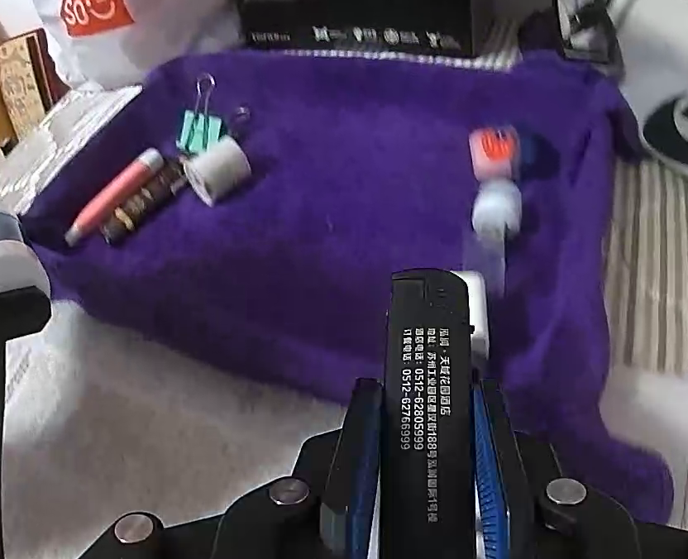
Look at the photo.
1. Taking depth into account, what's the distance between the black lighter seen at <424, 422> and the spot at <561, 532>? (Unit: inches)
1.8
2. Taking depth into account, what's the distance between the spot at <77, 354> and the spot at <320, 198>? (Unit: inches)
6.6
3. Taking depth into account, what's the distance between the spot at <74, 132> and the spot at <33, 536>? (Unit: inches)
14.3
